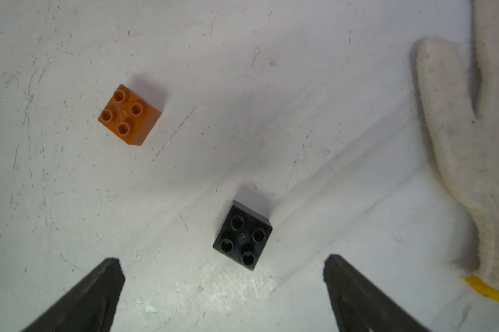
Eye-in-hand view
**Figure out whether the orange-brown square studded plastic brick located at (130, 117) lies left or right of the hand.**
left

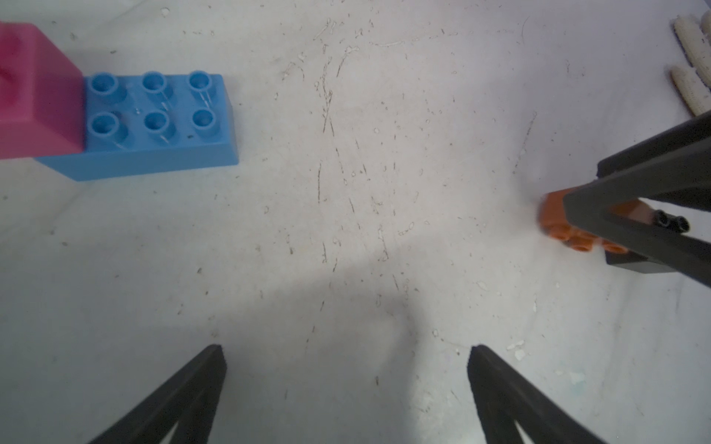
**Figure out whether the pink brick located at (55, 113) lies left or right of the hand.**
left

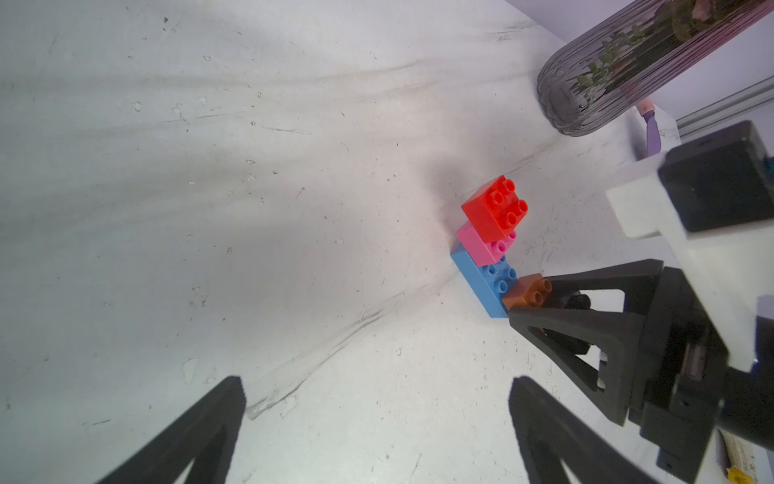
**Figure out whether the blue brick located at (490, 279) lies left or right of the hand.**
right

